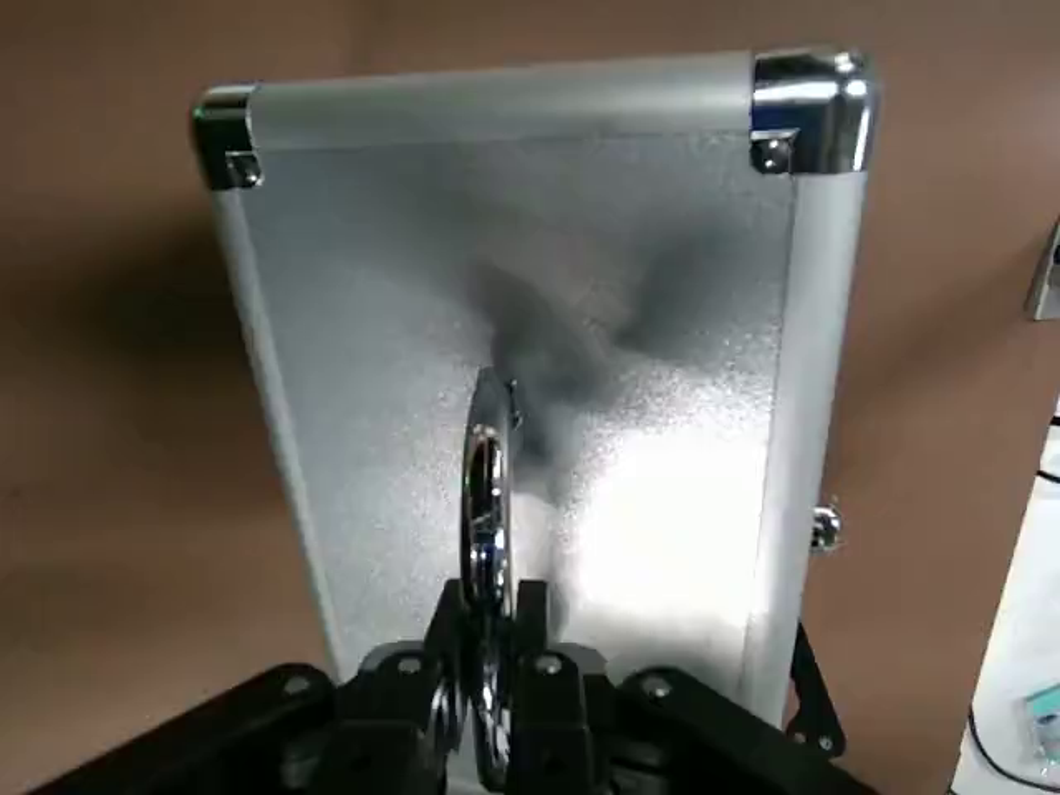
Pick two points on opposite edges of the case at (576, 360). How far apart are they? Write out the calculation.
Real span ≈ 15.8 cm
Edge pixels: (245, 326), (831, 387)
Span in the image = √((831 − 245)² + (387 − 326)²) = 589 px
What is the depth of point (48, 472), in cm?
34.9
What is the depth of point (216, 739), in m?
0.090
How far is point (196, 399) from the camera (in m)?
0.344
